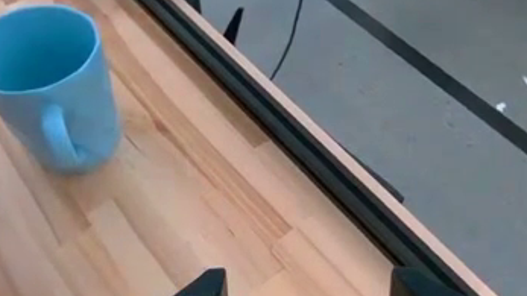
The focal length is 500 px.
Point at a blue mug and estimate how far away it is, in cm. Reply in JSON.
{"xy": [34, 53], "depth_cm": 37.0}
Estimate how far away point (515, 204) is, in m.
1.43
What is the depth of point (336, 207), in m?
0.38
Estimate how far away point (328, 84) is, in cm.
167.6
